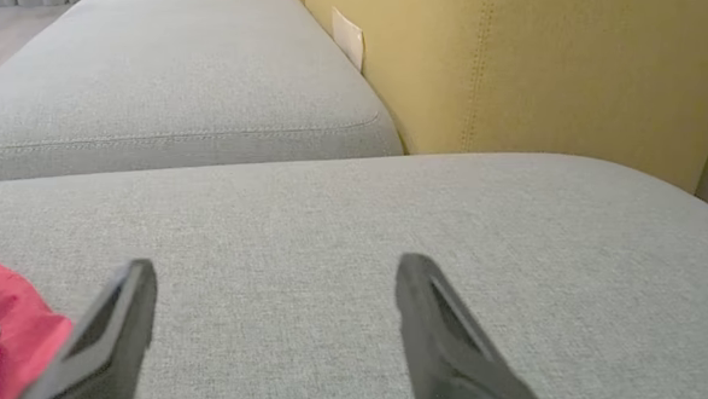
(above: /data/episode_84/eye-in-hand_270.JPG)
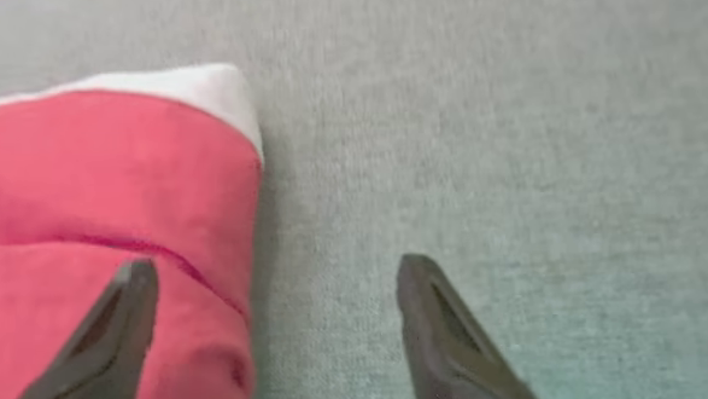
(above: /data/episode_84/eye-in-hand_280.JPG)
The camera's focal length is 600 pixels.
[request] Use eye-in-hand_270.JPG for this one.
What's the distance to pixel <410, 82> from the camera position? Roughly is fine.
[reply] 73 cm.
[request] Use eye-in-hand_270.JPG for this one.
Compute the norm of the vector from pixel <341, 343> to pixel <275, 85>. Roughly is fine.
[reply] 50 cm.
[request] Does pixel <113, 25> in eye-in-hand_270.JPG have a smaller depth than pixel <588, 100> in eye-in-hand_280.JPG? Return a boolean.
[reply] False
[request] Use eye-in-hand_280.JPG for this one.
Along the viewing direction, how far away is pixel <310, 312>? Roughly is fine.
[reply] 14 cm.
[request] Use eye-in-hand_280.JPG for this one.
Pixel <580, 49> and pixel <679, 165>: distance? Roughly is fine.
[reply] 4 cm.
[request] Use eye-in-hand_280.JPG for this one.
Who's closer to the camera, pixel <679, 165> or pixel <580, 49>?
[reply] Pixel <679, 165>.
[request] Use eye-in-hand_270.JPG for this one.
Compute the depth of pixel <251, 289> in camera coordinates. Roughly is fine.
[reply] 30 cm.
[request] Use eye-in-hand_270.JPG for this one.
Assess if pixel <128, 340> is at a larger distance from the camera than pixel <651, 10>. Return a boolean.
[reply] False
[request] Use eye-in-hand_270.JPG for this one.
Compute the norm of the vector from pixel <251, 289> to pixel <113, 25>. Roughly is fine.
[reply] 83 cm.
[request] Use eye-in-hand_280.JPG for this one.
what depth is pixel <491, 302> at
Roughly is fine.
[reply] 14 cm.
